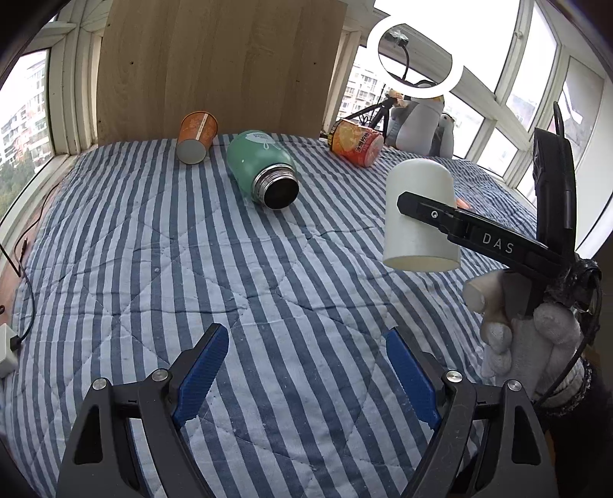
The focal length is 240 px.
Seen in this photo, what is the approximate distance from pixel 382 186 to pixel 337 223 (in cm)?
17.7

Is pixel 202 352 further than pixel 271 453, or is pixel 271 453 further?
pixel 271 453

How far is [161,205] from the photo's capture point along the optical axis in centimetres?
24.5

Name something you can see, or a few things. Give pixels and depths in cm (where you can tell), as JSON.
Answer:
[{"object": "white glove", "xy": [536, 341]}, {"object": "green flask", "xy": [261, 172], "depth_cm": 24.6}, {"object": "backboard", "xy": [218, 65]}, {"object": "orange cup", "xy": [196, 132], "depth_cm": 29.7}, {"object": "striped quilt", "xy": [192, 268], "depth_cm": 19.9}]

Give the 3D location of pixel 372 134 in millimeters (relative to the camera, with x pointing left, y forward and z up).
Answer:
(-128, 402, 247)

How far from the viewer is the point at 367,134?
1.319 feet

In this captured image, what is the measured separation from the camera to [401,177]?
181 millimetres

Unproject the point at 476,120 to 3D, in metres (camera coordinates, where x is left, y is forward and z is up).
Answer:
(-0.836, 0.784, 0.694)

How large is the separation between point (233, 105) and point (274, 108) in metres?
0.092

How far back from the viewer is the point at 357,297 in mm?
224

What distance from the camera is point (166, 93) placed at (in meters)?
0.329

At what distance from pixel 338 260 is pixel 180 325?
16.9cm

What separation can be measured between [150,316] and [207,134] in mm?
293

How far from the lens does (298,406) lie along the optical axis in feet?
0.475

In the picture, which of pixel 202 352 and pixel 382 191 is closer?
pixel 202 352

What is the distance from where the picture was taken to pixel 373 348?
0.619 ft

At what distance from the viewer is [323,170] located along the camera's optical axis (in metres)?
0.395

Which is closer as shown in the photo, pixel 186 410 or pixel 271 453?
pixel 186 410
